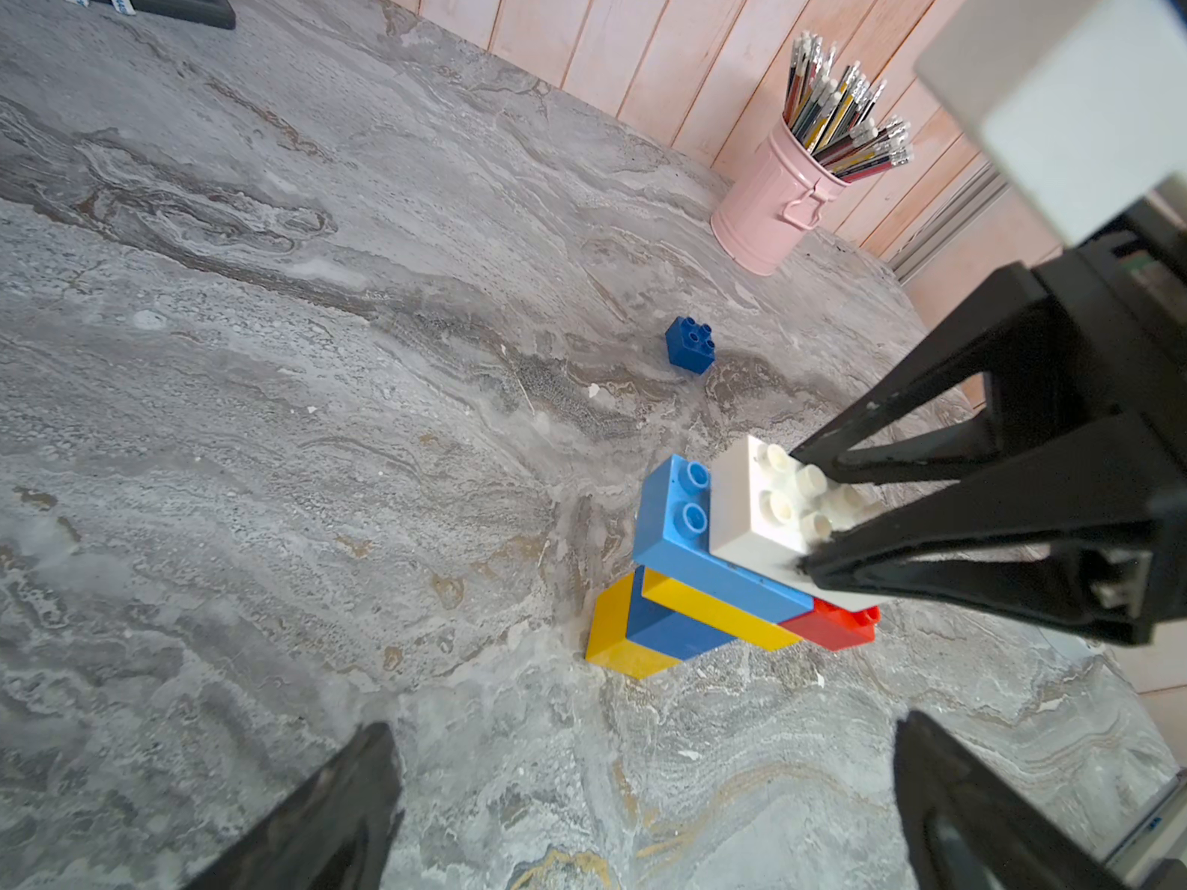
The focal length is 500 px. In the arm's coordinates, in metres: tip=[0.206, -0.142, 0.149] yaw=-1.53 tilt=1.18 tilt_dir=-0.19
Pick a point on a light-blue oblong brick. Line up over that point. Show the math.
Light-blue oblong brick: pixel (676, 522)
Where the gripper would land: (467, 797)
Offset right in the picture ≈ 0.017 m
Offset up in the picture ≈ 0.055 m
Picture right, in the arm's axes = (cos(yaw), sin(yaw)) = (cos(-1.53), sin(-1.53)) = (0.041, -0.999)
Picture up, in the arm's axes = (-sin(yaw), cos(yaw)) = (0.999, 0.041)
Move = offset right × picture right + offset up × picture up = 0.017 × (0.041, -0.999) + 0.055 × (0.999, 0.041) = (0.056, -0.015) m
Target = tip + move = (0.206, -0.142) + (0.056, -0.015) = (0.262, -0.157) m
Distance to move = √(0.056² + (-0.015)²) = 0.058 m
Lined up already (within 0.02 m)? 0.058 ≥ 0.02, so no
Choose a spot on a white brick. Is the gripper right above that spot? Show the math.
White brick: pixel (753, 499)
Where the gripper would land: (467, 797)
Offset right in the picture ≈ 0.028 m
Offset up in the picture ≈ 0.054 m
Picture right, in the arm's axes = (cos(yaw), sin(yaw)) = (cos(-1.53), sin(-1.53)) = (0.041, -0.999)
Picture up, in the arm's axes = (-sin(yaw), cos(yaw)) = (0.999, 0.041)
Move = offset right × picture right + offset up × picture up = 0.028 × (0.041, -0.999) + 0.054 × (0.999, 0.041) = (0.055, -0.026) m
Target = tip + move = (0.206, -0.142) + (0.055, -0.026) = (0.261, -0.168) m
Distance to move = √(0.055² + (-0.026)²) = 0.061 m
Lined up (within 0.02 m)? 0.061 ≥ 0.02, so no
